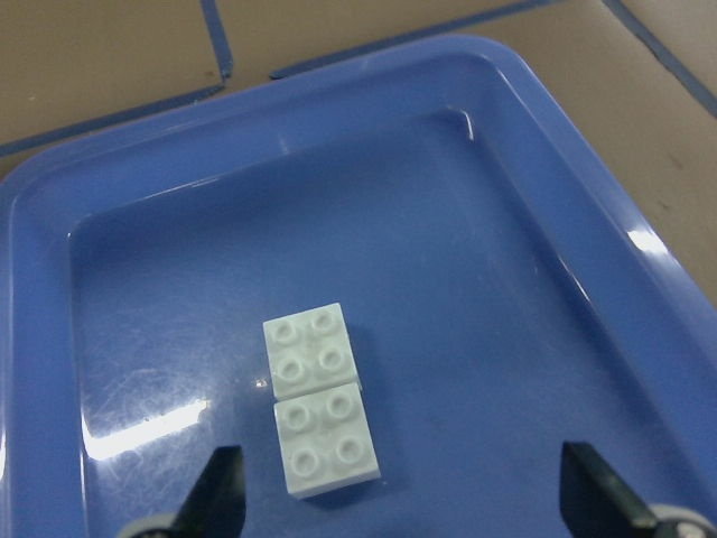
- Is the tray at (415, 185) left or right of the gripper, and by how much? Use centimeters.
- 1.5 cm to the right
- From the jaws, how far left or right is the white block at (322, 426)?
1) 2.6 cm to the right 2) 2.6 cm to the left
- 2
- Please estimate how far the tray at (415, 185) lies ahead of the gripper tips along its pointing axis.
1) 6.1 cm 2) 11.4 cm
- 2
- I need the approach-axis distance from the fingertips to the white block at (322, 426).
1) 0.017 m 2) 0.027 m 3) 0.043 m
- 2
